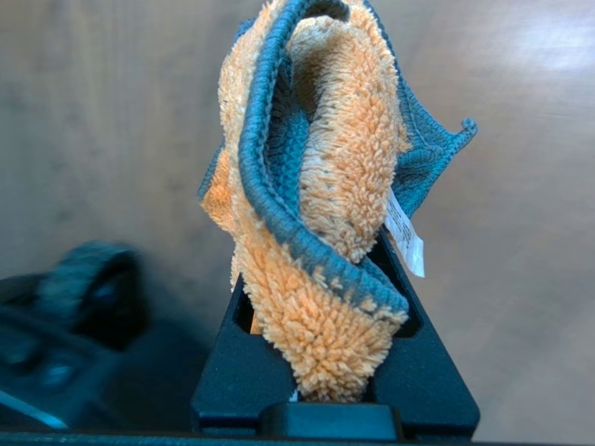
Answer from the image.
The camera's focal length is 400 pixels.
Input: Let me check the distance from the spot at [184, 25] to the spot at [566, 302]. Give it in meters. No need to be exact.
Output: About 0.46 meters.
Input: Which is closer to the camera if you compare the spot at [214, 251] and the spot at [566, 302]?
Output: The spot at [566, 302].
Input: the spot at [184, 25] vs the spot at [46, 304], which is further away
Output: The spot at [46, 304].
